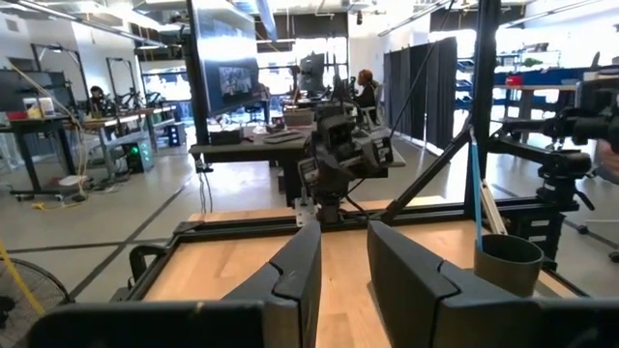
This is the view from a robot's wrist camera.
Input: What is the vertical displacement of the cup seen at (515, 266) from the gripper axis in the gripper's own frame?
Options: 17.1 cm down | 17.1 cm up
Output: 17.1 cm down
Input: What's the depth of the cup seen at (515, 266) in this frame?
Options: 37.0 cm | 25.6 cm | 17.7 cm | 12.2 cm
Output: 37.0 cm
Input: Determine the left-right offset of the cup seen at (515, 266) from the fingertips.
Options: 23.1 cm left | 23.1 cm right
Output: 23.1 cm right
